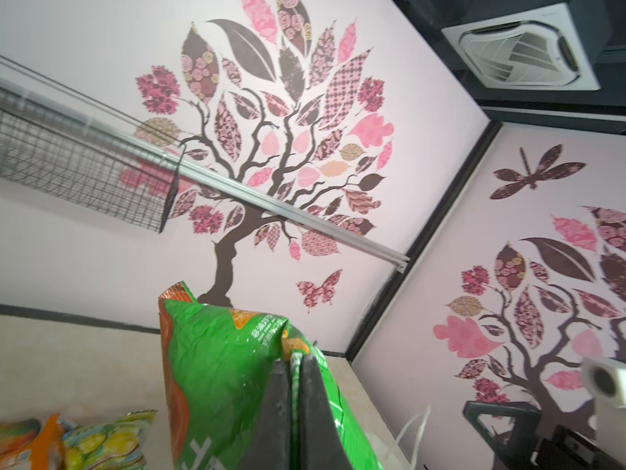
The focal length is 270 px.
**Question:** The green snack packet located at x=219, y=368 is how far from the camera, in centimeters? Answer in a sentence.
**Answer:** From the viewpoint of this photo, the green snack packet located at x=219, y=368 is 10.1cm away.

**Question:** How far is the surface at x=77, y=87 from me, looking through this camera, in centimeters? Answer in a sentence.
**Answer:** The surface at x=77, y=87 lies at roughly 44.2cm from the camera.

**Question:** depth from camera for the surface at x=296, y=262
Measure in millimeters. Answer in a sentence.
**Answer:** Relative to the camera, the surface at x=296, y=262 sits at a depth of 858mm.

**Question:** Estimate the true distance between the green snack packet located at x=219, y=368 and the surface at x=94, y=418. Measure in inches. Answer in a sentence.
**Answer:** distance from the green snack packet located at x=219, y=368 to the surface at x=94, y=418 is roughly 22.4in

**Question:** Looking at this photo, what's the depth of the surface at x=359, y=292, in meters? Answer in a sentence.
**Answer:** From the viewpoint of this photo, the surface at x=359, y=292 is 1.049m away.

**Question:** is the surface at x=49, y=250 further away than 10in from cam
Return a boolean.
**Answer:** True

